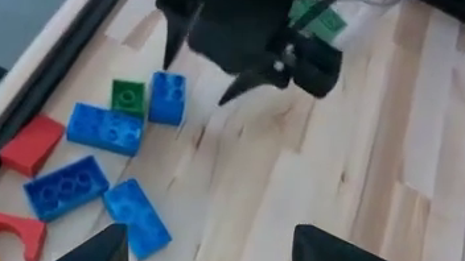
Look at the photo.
| the red block located at (28, 149) width | 3.2 cm |
| the red block located at (28, 149) camera distance | 36.1 cm |
